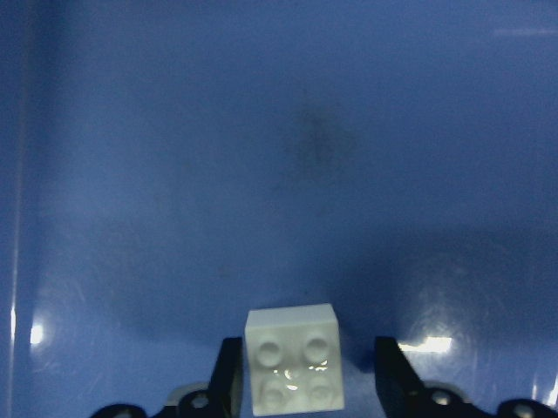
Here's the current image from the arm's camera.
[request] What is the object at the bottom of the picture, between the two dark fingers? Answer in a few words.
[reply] a white toy brick
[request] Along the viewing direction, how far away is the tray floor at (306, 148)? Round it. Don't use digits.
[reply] fifteen centimetres
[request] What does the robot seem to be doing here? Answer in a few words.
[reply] picking up a small block
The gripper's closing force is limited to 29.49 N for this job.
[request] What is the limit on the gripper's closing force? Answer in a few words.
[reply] 29.49 N
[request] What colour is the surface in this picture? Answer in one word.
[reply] blue
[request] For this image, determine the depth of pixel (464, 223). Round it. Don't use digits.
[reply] sixteen centimetres
